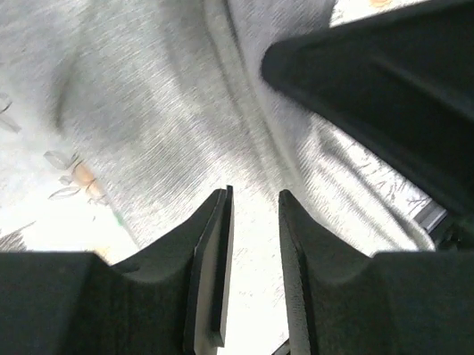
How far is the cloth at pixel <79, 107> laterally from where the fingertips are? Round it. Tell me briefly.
Approximately 7 cm to the left.
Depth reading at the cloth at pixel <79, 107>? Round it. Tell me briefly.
Looks like 15 cm.
